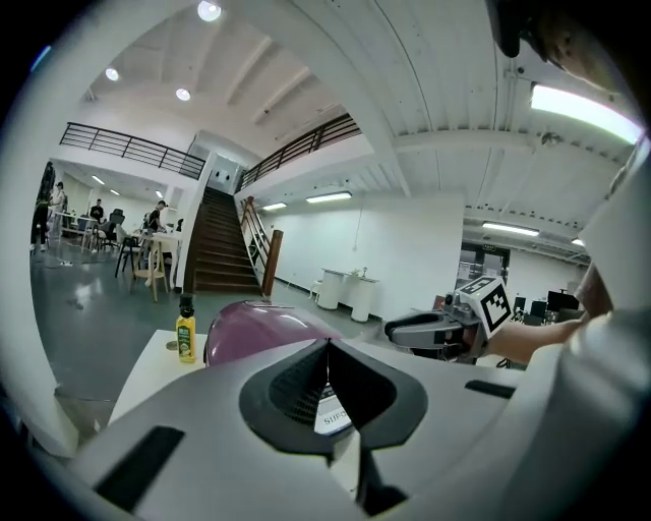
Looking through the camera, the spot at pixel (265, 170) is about 402.5 centimetres away.
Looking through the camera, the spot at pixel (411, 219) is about 253.5 centimetres away.
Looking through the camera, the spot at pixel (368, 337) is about 215.7 centimetres away.
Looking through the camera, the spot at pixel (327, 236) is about 368.4 centimetres away.
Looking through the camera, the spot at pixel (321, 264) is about 368.6 centimetres away.
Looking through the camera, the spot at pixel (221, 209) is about 404.1 centimetres away.
